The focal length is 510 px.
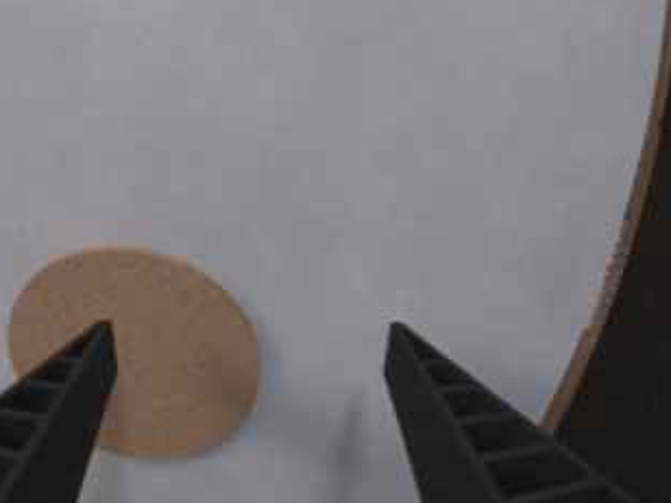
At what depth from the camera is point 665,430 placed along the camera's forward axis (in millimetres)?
476

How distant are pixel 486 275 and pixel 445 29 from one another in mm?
81

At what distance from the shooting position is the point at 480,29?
0.14 meters

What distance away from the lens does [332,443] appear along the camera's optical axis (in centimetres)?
18.9

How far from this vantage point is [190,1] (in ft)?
0.39

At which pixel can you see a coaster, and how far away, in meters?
(160, 345), 0.155 meters

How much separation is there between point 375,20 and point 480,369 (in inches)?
5.04

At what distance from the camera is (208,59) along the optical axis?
0.416ft

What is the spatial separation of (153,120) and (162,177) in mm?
17

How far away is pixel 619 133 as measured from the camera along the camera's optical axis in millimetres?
157

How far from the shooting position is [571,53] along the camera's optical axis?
0.468ft

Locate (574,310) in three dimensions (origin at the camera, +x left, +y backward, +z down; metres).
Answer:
(-0.092, -0.183, 0.024)

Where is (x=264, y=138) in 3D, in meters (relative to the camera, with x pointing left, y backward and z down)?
(0.019, -0.138, -0.031)

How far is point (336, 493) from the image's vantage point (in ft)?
0.66
